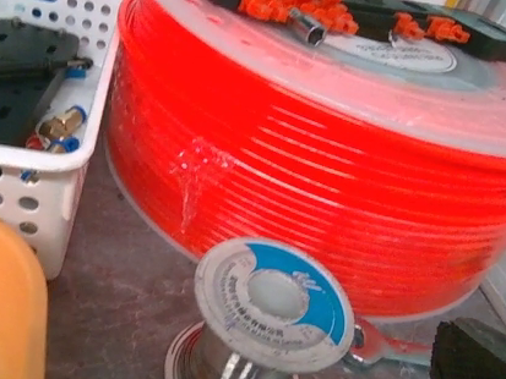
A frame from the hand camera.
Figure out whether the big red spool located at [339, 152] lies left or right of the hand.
right
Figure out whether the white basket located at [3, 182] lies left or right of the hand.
left
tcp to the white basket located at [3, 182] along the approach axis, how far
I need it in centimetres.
9.7 centimetres
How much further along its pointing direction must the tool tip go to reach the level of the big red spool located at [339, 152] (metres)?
0.121 metres
